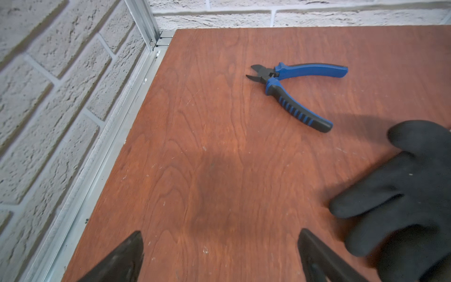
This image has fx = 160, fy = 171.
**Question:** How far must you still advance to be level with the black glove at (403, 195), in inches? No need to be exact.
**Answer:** 2 inches more.

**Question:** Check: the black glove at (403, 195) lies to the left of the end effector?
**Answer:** No

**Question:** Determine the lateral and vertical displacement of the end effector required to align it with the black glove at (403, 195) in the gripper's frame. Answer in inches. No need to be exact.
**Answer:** Go 7 inches right and 1 inch down.

